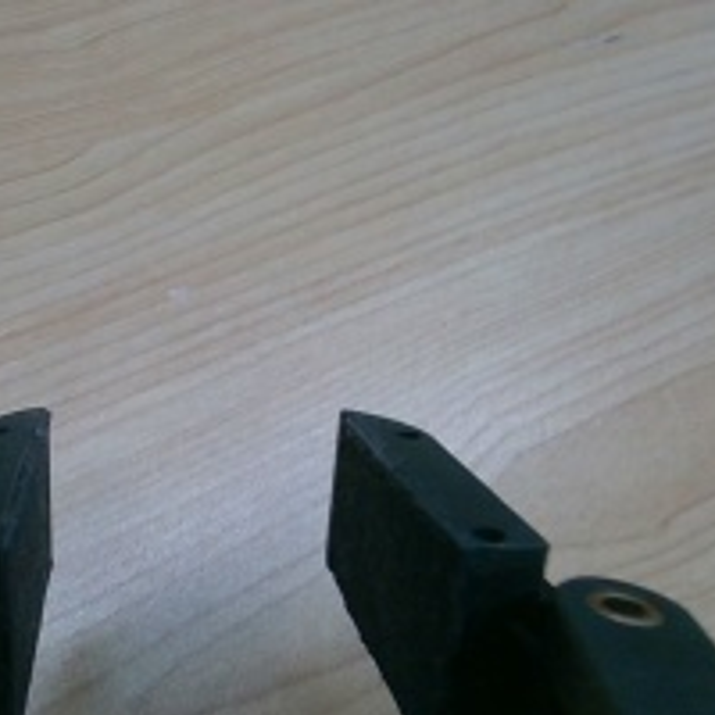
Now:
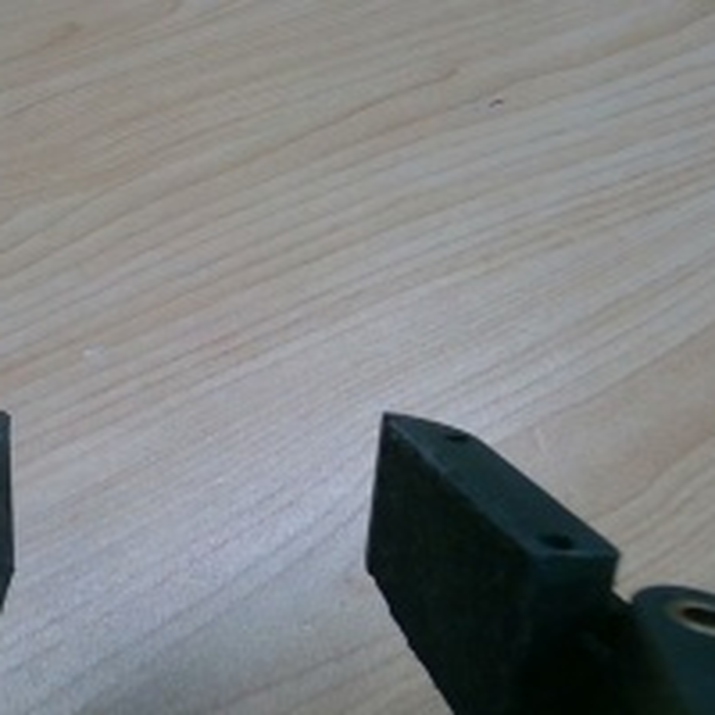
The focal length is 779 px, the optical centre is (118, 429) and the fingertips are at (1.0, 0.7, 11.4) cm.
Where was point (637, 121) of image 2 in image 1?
out of view
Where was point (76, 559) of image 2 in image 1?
[162, 511]
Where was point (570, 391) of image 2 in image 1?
[701, 350]
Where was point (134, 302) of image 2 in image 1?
[222, 240]
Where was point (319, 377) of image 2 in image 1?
[424, 326]
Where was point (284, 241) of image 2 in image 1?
[382, 181]
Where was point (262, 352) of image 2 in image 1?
[361, 298]
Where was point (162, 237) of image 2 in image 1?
[250, 174]
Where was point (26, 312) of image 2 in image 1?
[107, 248]
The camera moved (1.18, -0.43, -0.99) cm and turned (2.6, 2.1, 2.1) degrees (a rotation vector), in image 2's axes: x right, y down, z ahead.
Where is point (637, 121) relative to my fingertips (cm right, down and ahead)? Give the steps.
Same point in image 1: out of view, so can't triangulate
Depth by eye ≈ 23.1 cm
Right of the camera ≈ 15.6 cm
Down from the camera ≈ -9.3 cm
Offset = (right, down, depth) − fingertips = (15.6, -9.3, 23.1) − (1.0, 0.7, 11.4) = (14.6, -10.0, 11.7) cm
Is that point where the fingertips would close? no
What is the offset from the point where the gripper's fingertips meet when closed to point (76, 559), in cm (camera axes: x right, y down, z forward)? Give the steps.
Same point in image 1: (162, 511)
Lens distortion: small
Corrected for the turn = (162, 511) rotated by (-2.6, -2.1, -2.1) degrees = (137, 546)
Parallax in x = 137 − 76 = 61 px
Pixels from centre = 137 − 118 = 19 px
Depth = (focal length × move right − pixels from centre × move ahead) / parallax = (779 × 1.18 − 19 × (-0.99)) / 61 = (919.22 − (-18.81)) / 61 = 938.03 / 61 = 15.4 cm
Right of the camera = (x − centre x) × depth / focal length = (76 − 118) × 15.4 / 779 = -0.8 cm
Down from the camera = (y − centre y) × depth / focal length = (559 − 429) × 15.4 / 779 = 2.6 cm
Offset = (right, down, depth) − fingertips = (-0.8, 2.6, 15.4) − (1.0, 0.7, 11.4) = (-1.8, 1.9, 4.0) cm
Is that point where the fingertips would close? no
